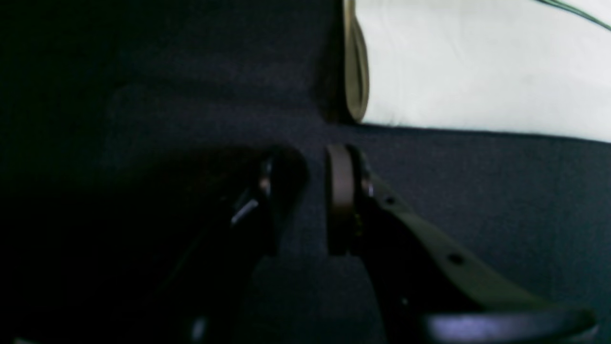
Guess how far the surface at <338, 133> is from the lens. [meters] ~0.129 meters
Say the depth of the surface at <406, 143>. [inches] ~5.3 inches
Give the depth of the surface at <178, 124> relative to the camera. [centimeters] ~11.7 centimeters
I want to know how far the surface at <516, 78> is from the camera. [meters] ~0.142 meters
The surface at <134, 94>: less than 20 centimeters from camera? yes
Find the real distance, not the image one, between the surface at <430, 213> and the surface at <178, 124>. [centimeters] ~13.2 centimeters
